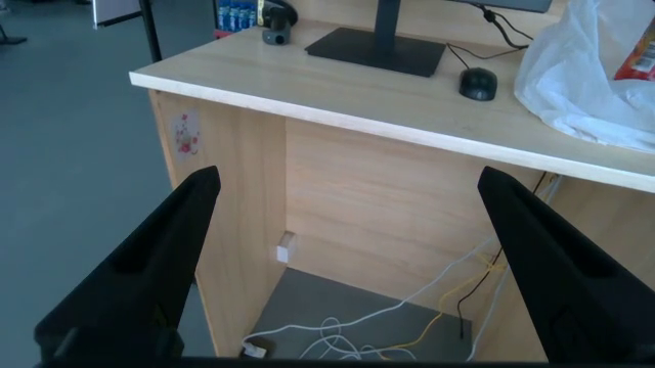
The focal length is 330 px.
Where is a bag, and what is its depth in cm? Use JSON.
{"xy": [597, 107], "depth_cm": 39.3}
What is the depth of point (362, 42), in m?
0.629
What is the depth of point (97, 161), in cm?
186.8
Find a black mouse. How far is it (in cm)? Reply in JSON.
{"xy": [478, 81], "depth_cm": 47.3}
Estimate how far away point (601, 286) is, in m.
0.074
